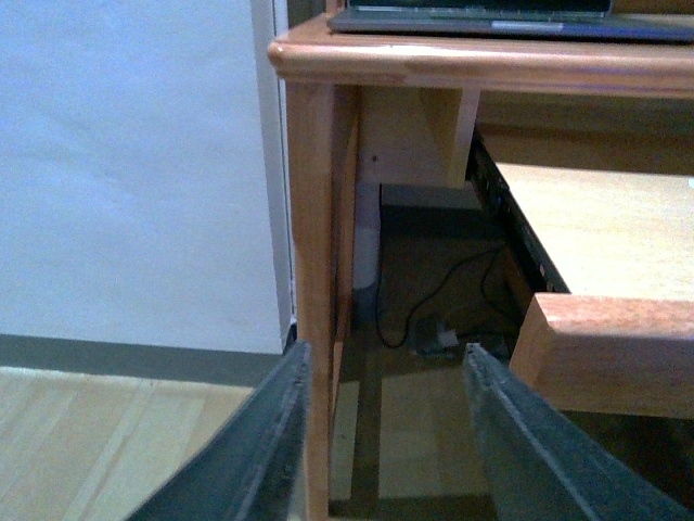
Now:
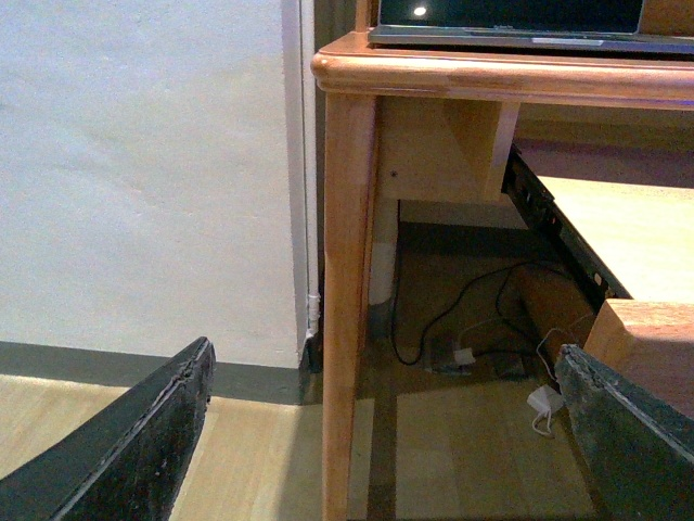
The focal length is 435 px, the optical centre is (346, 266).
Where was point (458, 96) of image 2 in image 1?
[415, 84]
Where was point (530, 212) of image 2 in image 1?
[488, 201]
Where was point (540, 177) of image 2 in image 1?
[500, 165]
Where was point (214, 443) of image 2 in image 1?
[200, 428]
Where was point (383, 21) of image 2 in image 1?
[353, 1]
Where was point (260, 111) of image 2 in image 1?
[233, 97]
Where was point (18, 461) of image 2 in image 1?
[6, 451]
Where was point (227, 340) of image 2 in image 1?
[210, 327]
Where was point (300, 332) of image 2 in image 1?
[284, 318]
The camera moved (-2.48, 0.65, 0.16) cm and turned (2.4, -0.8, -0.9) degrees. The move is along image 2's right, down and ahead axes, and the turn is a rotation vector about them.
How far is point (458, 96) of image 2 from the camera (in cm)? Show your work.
In image 1: (415, 84)
Lens distortion: small
With the camera's turn undone = (415, 84) rotated by (-2.4, 0.8, 0.9) degrees = (423, 106)
Disparity in x = 423 - 458 = -35 px
Pixels from centre = 423 - 346 = 77 px
Depth = (focal length * move right - pixels from centre * move ahead) / disparity = (435 * (-2.48) - 77 * 0.16) / (-35) = (-1078.8 - 12.32) / (-35) = -1091.12 / (-35) = 31.2 cm
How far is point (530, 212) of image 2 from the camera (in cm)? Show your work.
In image 1: (488, 201)
Lens distortion: small
With the camera's turn undone = (488, 201) rotated by (-2.4, 0.8, 0.9) degrees = (495, 222)
Disparity in x = 495 - 530 = -35 px
Pixels from centre = 495 - 346 = 149 px
Depth = (focal length * move right - pixels from centre * move ahead) / disparity = (435 * (-2.48) - 149 * 0.16) / (-35) = (-1078.8 - 23.84) / (-35) = -1102.64 / (-35) = 31.5 cm
